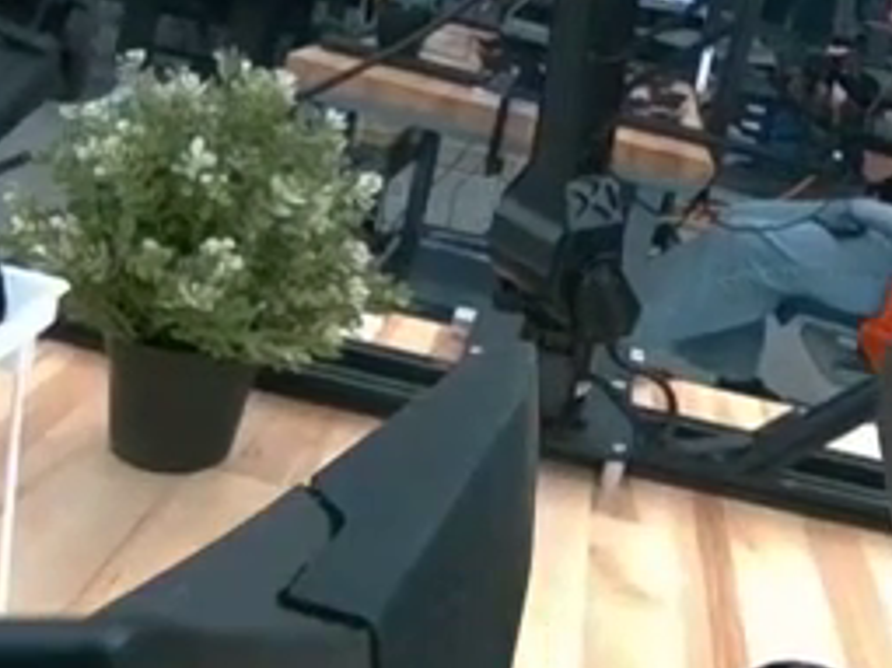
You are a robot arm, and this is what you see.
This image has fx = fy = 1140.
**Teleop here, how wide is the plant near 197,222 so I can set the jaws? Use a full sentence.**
From the image, the width of the plant near 197,222 is estimated at 0.151 meters.

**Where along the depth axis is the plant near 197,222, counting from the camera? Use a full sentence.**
The range from the camera to the plant near 197,222 is 0.545 meters.

